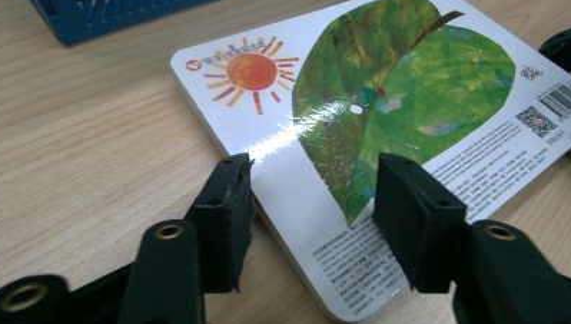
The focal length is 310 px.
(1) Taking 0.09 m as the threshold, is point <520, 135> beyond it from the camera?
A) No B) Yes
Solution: B
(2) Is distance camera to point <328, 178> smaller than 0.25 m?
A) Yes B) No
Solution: A
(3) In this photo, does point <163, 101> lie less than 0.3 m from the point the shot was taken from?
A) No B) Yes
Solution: B
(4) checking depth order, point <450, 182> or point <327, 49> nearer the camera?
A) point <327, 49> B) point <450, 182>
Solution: B
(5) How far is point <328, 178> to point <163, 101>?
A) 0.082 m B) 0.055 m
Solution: A
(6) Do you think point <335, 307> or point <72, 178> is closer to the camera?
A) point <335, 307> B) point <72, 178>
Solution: A
